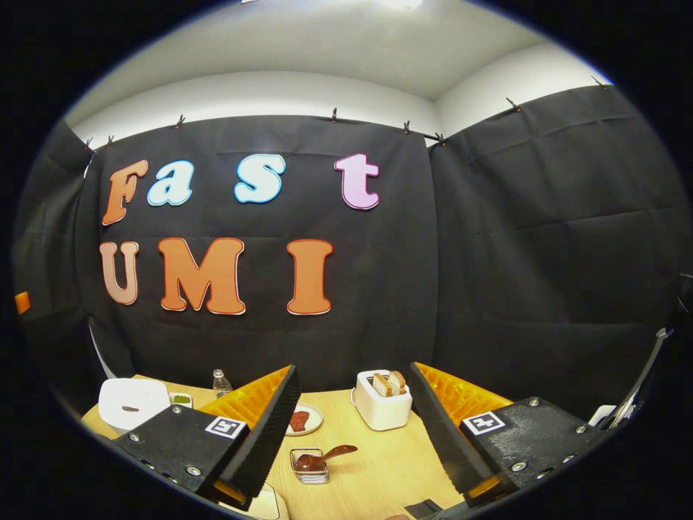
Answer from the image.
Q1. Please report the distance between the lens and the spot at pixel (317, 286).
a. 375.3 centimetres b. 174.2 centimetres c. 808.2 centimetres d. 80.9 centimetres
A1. d

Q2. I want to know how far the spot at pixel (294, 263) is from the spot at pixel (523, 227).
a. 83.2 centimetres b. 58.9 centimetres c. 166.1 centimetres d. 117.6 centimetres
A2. a

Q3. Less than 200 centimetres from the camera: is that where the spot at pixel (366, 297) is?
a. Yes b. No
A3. a

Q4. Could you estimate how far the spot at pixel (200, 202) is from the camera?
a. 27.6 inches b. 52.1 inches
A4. a

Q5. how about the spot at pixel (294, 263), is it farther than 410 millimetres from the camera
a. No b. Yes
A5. b

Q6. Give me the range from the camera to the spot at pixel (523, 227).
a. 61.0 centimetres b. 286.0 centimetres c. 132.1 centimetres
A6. a

